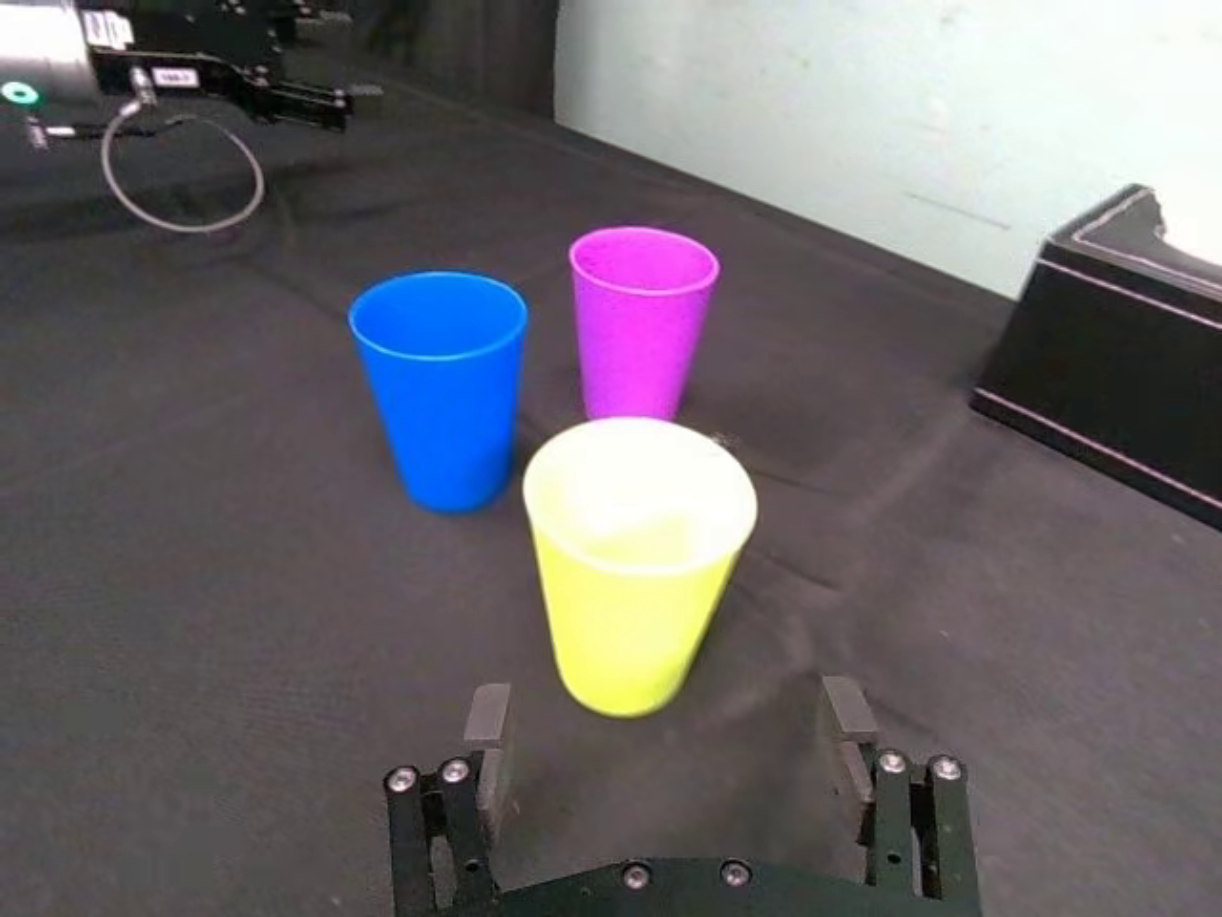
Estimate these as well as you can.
Input: To pick up the blue cup at (443, 388), how wide is it across?
Output: About 5.6 centimeters.
Input: Need the blue cup at (443, 388)'s length.
Output: About 9.3 centimeters.
Input: In this picture, how far from the camera is the blue cup at (443, 388)?
Output: About 26.0 centimeters.
Input: Give me the depth of the purple cup at (644, 318).
Output: About 30.5 centimeters.
Input: What's the length of the vector from the purple cup at (644, 318) to the black leather tissue box at (1127, 348)?
Output: About 21.8 centimeters.
